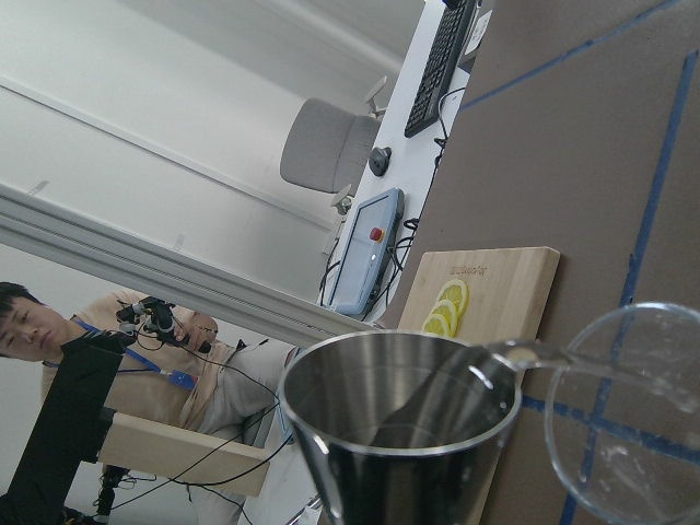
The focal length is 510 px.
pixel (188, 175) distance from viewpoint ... 8 ft
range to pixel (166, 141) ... 8 ft
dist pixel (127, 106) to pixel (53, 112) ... 1 ft
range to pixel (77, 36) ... 8 ft
